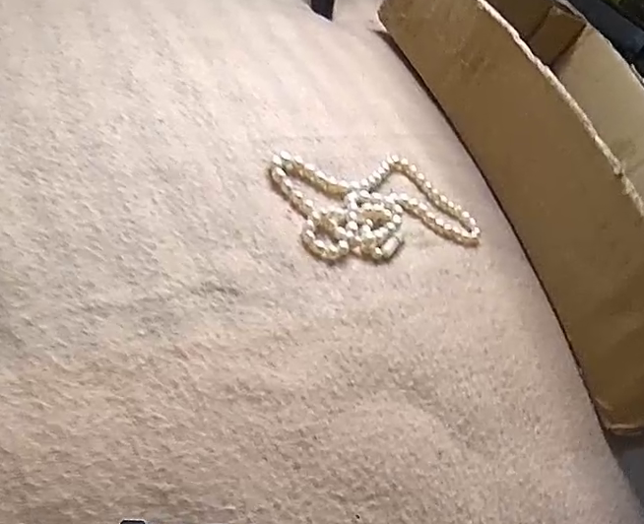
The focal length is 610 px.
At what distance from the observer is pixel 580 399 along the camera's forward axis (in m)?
0.222

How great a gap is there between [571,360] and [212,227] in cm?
15.3

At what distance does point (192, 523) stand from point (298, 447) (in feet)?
0.116

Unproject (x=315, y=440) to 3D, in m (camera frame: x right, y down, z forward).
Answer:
(-0.001, 0.045, 0.151)

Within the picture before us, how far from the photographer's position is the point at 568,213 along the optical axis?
0.231m

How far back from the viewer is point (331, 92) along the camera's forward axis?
259 millimetres

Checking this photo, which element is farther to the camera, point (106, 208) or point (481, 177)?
point (481, 177)

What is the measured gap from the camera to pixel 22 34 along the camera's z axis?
197mm

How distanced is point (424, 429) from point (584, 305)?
0.099 meters

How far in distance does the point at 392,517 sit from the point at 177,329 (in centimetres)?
7.5

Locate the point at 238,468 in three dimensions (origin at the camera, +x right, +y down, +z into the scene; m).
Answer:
(-0.019, 0.048, 0.136)

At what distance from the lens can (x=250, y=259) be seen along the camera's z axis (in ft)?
0.584

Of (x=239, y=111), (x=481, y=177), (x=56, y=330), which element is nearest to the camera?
(x=56, y=330)

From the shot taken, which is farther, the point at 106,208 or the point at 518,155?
the point at 518,155

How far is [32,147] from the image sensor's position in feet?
0.542

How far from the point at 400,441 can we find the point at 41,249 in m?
0.111

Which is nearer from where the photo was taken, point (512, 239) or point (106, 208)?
point (106, 208)

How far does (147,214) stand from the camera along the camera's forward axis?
6.67 inches

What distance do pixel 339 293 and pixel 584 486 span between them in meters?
0.115

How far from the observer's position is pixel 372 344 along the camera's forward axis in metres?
0.181

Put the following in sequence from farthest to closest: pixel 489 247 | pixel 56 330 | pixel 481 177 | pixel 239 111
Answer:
pixel 481 177 → pixel 489 247 → pixel 239 111 → pixel 56 330

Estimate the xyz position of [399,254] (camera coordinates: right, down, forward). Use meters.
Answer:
(0.027, -0.003, 0.213)

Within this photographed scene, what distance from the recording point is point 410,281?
0.206m
